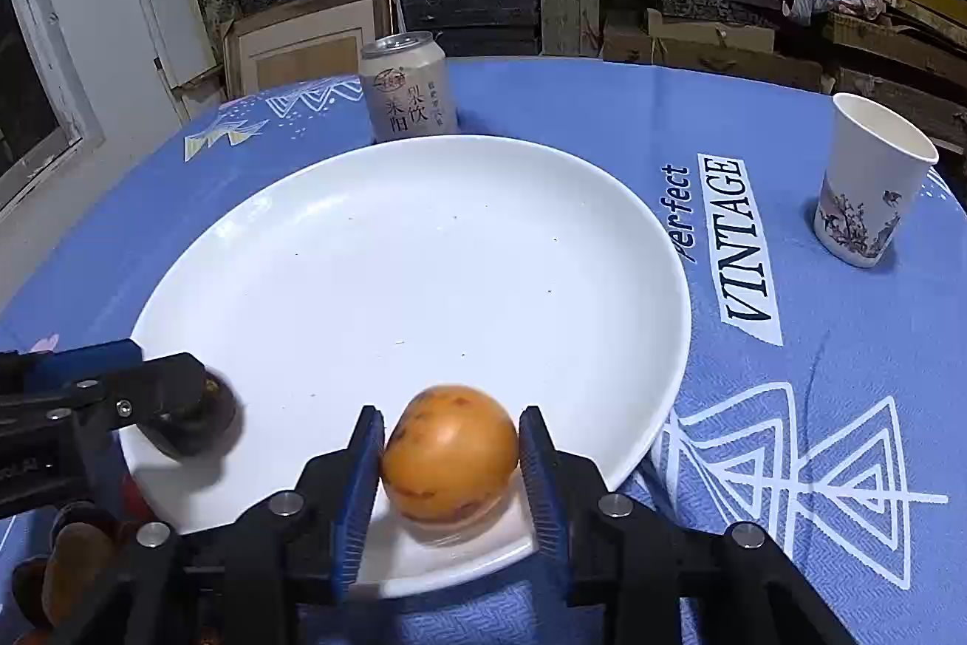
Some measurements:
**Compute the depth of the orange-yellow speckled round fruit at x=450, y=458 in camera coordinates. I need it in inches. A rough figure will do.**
4in.

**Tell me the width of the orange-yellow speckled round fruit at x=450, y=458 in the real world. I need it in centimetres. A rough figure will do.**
3cm.

